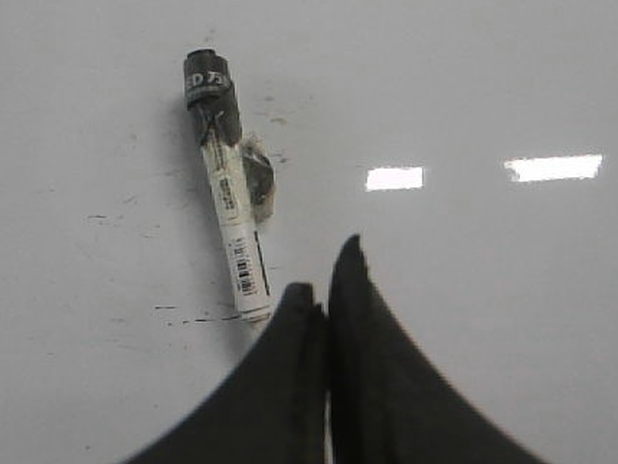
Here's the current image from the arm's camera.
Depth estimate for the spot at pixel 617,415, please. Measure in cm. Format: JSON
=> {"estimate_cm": 31.9}
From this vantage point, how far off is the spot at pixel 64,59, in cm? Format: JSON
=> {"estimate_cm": 32.9}
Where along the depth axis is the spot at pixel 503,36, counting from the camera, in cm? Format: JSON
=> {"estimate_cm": 32.8}
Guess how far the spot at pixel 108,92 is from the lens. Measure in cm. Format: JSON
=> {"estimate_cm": 32.8}
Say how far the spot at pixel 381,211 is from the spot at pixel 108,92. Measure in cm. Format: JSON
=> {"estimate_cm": 13.8}
